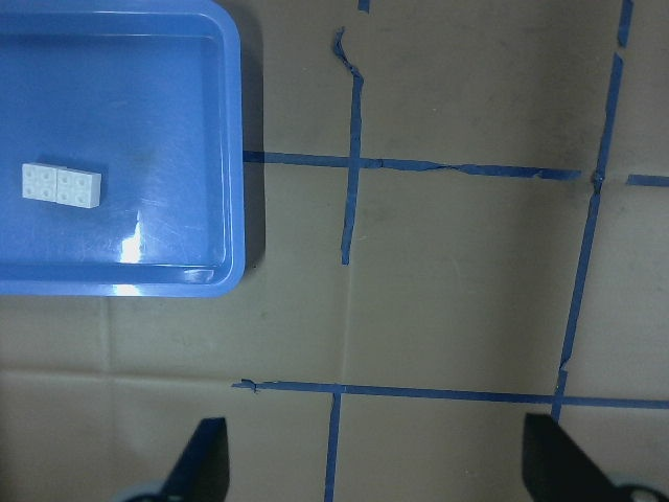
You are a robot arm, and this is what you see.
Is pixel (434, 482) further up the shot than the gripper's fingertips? No
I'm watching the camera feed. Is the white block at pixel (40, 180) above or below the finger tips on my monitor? Above
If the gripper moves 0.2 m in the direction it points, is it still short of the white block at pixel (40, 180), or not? Yes
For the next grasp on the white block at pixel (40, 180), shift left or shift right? left
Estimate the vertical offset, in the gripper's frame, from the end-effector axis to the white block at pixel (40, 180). Up 0.097 m
